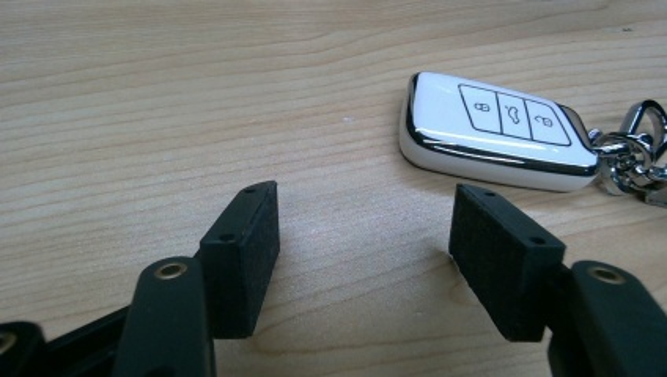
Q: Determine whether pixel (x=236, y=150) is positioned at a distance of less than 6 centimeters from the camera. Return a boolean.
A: False
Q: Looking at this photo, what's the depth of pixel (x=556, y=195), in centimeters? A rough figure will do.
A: The depth is 12 centimeters.
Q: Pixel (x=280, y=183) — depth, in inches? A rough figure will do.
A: Roughly 5 inches from the viewpoint.
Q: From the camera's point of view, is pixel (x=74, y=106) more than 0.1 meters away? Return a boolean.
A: True
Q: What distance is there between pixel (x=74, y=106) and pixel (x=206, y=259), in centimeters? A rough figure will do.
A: Just about 11 centimeters.
